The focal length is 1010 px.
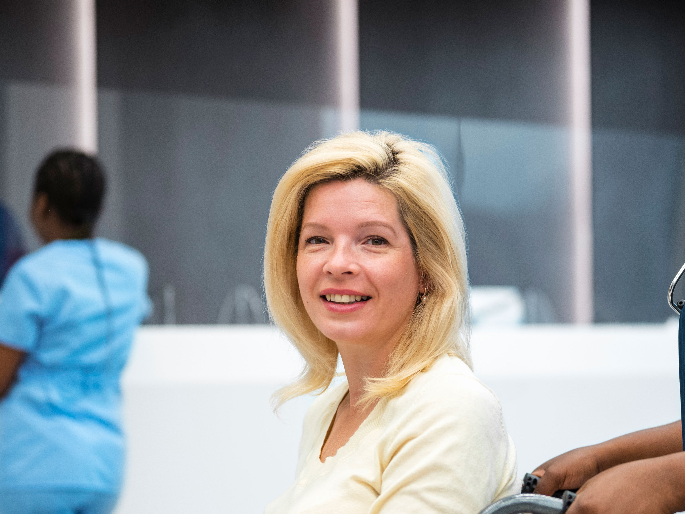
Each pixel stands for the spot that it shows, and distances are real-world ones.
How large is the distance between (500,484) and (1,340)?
1.58 m

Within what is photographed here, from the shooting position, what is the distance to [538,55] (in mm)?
4349

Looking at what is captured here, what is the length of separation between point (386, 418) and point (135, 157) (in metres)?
2.94

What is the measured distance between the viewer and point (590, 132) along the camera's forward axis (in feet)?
14.3

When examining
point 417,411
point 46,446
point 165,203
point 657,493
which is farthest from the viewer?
point 165,203

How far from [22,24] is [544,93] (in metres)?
2.10

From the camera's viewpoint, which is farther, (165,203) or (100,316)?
(165,203)

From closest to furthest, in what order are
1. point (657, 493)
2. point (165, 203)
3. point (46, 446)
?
point (657, 493), point (46, 446), point (165, 203)

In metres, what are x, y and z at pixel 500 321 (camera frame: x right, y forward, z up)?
(0.62, 3.98, -0.25)

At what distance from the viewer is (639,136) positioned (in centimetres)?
442

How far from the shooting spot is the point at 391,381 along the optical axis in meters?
1.09

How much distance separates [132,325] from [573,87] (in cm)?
261

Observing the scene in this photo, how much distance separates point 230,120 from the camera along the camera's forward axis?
3925mm

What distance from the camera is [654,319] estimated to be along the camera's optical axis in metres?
4.34

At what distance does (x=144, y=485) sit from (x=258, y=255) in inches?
63.2

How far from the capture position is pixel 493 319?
3.96 metres

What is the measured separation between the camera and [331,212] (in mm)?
1153

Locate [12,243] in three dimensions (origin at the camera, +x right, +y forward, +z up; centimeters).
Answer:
(-112, 361, 5)

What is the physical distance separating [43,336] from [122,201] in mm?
1507

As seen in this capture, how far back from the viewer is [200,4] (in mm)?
3917

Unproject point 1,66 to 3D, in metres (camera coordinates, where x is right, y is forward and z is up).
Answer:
(-1.19, 3.73, 0.67)

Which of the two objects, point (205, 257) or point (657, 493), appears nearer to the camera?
point (657, 493)

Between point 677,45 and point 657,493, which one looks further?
point 677,45
